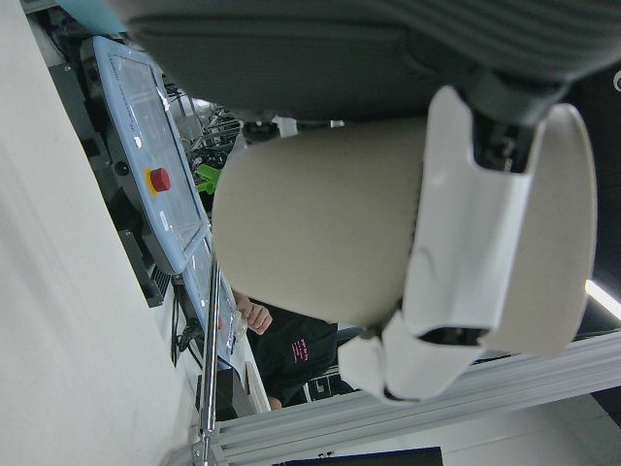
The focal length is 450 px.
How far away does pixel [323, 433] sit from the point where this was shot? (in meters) 0.556
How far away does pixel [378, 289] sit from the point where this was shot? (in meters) 0.107
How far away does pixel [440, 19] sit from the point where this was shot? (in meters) 0.062
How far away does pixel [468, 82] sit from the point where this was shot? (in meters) 0.074
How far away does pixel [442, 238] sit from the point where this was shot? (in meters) 0.087
